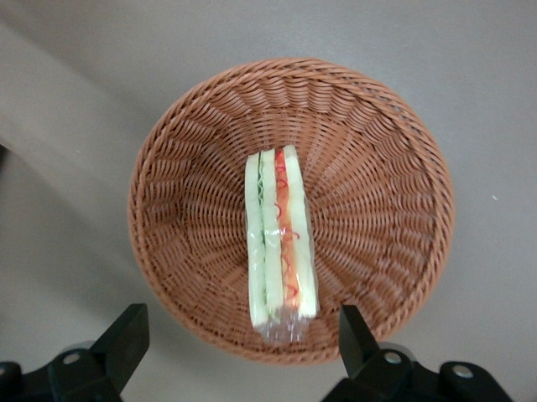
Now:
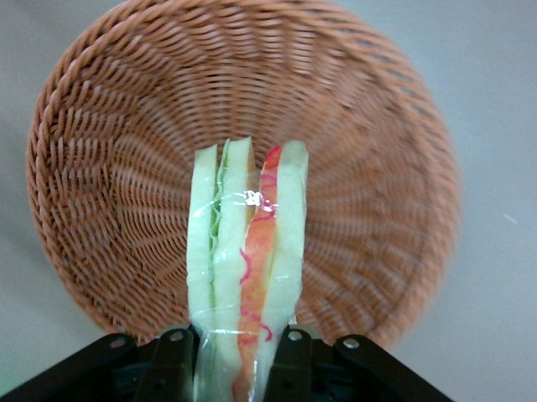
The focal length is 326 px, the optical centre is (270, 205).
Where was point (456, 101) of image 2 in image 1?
[436, 117]
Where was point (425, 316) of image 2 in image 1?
[442, 286]
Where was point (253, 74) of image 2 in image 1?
[288, 117]
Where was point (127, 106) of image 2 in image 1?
[194, 152]
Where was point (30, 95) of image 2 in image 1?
[115, 154]
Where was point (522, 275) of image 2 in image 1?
[511, 241]
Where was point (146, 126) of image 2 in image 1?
[209, 165]
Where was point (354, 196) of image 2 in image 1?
[372, 196]
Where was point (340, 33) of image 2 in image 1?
[351, 85]
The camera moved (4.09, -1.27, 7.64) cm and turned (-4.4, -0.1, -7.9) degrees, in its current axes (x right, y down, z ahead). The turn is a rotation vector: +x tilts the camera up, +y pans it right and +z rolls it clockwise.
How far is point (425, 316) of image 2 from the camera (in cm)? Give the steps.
Same point in image 1: (442, 286)
Lens distortion: small
Corrected for the turn = (442, 286) rotated by (4.4, 0.1, 7.9) degrees = (429, 282)
Disparity in y = 282 - 316 = -34 px
Pixels from centre = 282 - 205 = 77 px
Depth = (focal length · move down - pixels from centre · move ahead) / disparity = (326 · (-1.27) - 77 · 7.64) / (-34) = (-414.02 - 588.28) / (-34) = -1002.3 / (-34) = 29.5 cm
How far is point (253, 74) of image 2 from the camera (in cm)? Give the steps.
Same point in image 1: (288, 117)
Lens distortion: small
Corrected for the turn = (288, 117) rotated by (4.4, 0.1, 7.9) degrees = (303, 93)
Disparity in x = 303 - 253 = 50 px
Pixels from centre = 303 - 270 = 33 px
Depth = (focal length · move right - pixels from centre · move ahead) / disparity = (326 · 4.09 - 33 · 7.64) / 50 = (1333.34 - 252.12) / 50 = 1081.22 / 50 = 21.6 cm
